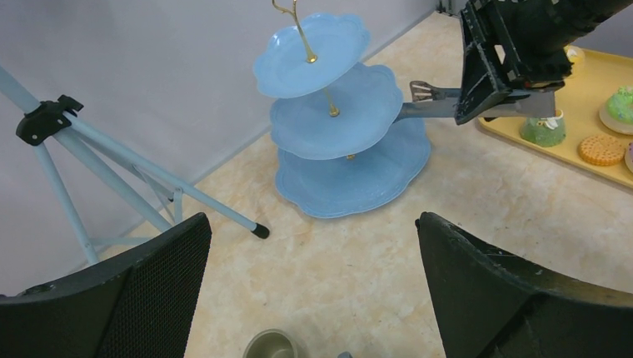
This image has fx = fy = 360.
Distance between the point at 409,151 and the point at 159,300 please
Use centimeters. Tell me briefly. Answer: Going straight from the point at 409,151 to the point at 159,300 covers 51.3 cm.
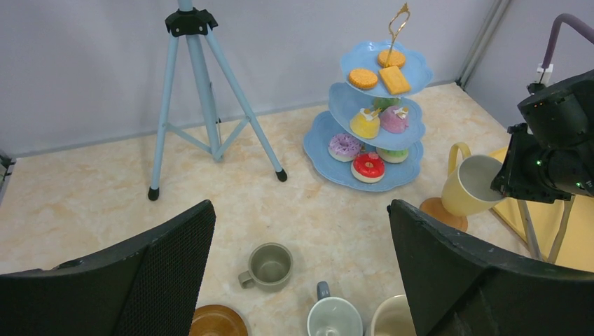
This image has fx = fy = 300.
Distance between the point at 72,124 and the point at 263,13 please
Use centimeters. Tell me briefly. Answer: Going straight from the point at 72,124 to the point at 263,13 covers 46.6 cm.
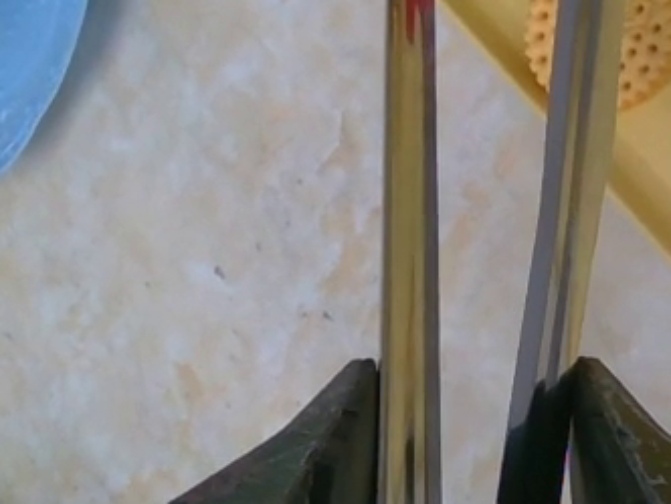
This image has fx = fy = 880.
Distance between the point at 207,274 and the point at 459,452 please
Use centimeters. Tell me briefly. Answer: Going straight from the point at 207,274 to the point at 459,452 covers 13.3 cm.
